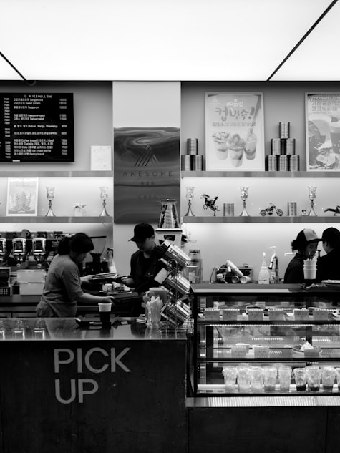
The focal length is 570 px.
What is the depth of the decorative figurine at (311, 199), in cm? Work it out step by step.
Endpoints: (311, 186), (311, 216)
Actual span ~ 31.0 cm
Span in the image = 216 - 186 = 30 px
Depth = focal length * actual span / span in the image = 570 * 31.0 / 30 = 589.0 cm
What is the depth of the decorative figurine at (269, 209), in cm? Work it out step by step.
Endpoints: (259, 211), (283, 211)
Actual span ~ 24.4 cm
Span in the image = 283 - 259 = 24 px
Depth = focal length * actual span / span in the image = 570 * 24.4 / 24 = 579.5 cm
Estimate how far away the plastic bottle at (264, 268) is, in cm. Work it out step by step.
Endpoints: (265, 252), (263, 284)
Actual span ~ 32.1 cm
Span in the image = sqrt((265 - 263)**2 + (284 - 252)**2) = 32 px
Depth = focal length * actual span / span in the image = 570 * 32.1 / 32 = 571.8 cm
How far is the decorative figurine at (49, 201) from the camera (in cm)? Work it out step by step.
Endpoints: (51, 186), (50, 217)
Actual span ~ 31.9 cm
Span in the image = sqrt((51 - 50)**2 + (217 - 186)**2) = 31 px
Depth = focal length * actual span / span in the image = 570 * 31.9 / 31 = 586.5 cm
